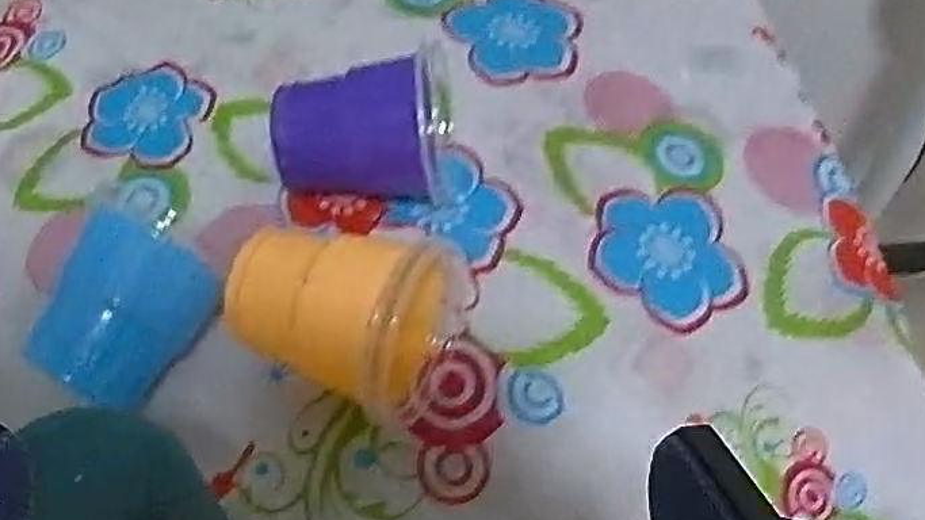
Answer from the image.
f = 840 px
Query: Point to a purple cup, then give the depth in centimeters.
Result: [358, 130], 38cm
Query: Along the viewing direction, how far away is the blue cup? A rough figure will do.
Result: 32cm
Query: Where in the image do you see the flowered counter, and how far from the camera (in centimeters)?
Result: [669, 94], 46cm
